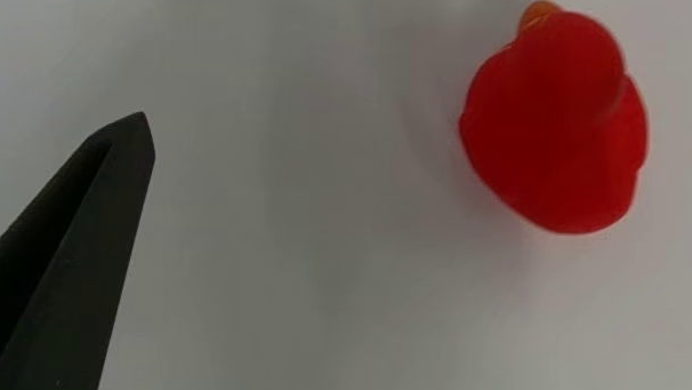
Question: Work out how far the small red duck at (553, 130) is from the camera's viewpoint.
Answer: 16.1 cm

Question: From the camera's point of view, is the spot at (136, 363) more than 7.5 cm away? Write 1 for yes and 0 for no.
Answer: 1

Question: So how far is the small red duck at (553, 130) from the spot at (194, 232)?
Answer: 9.2 cm

Question: Quick one: depth of the spot at (642, 144)?
Answer: 17.3 cm

Question: Distance between the spot at (641, 364) and the spot at (263, 295) please
Answer: 9.8 cm

Question: distance from camera to the spot at (202, 118)?
Answer: 19.5 cm

Question: the depth at the spot at (263, 295)?
Answer: 18.7 cm

